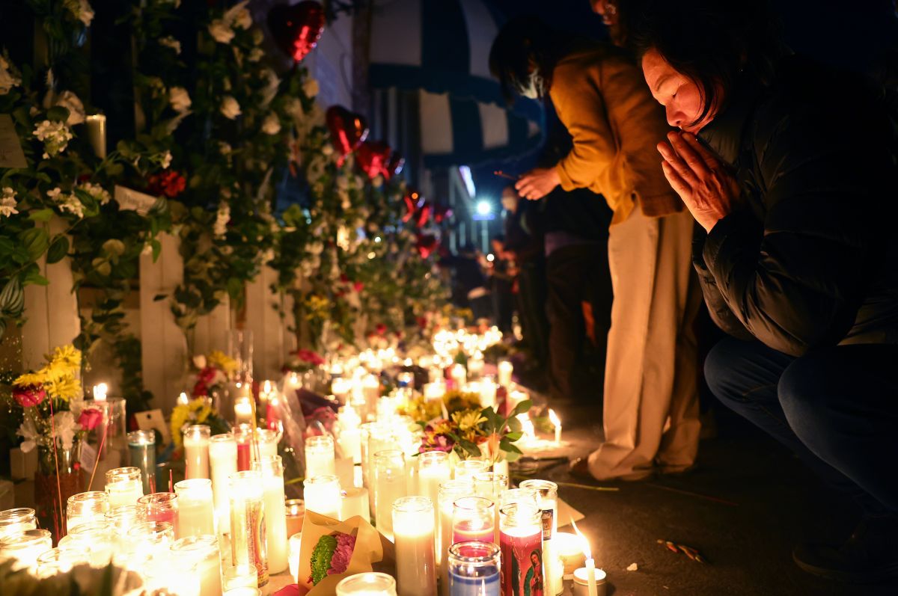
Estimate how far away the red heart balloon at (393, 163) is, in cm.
644.7
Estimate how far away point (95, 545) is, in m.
1.45
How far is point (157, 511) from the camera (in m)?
1.70
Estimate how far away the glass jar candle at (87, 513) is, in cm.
168.5
